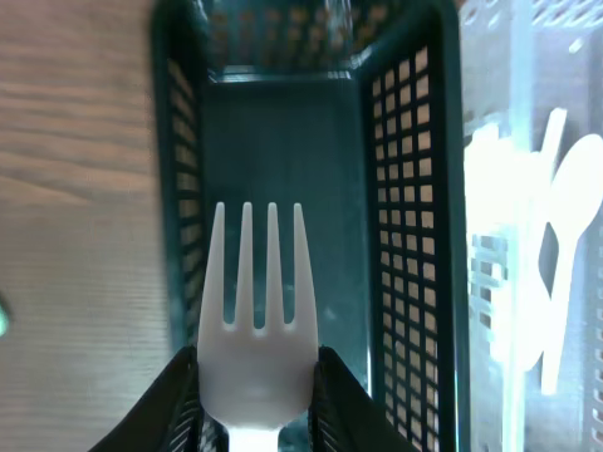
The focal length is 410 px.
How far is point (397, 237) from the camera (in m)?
0.218
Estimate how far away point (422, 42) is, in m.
0.178
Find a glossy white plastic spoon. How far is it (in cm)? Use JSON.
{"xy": [581, 177], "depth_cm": 25.8}
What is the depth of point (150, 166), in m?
0.246
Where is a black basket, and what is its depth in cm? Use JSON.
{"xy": [310, 111], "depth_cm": 24.8}
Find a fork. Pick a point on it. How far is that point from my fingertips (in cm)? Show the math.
Where the fingertips would meet: at (246, 370), depth ~ 9.5 cm
Fork: at (256, 363), depth ~ 8.7 cm
Forward = object depth - fingertip depth = 8.7 - 9.5 = -0.8 cm
Right of the fingertips ~ 0.2 cm
Down from the fingertips ~ -0.4 cm
Straight-line distance = sqrt(forward**2 + right**2 + down**2) = sqrt((-0.8)**2 + 0.2**2 + (-0.4)**2) = 0.9 cm
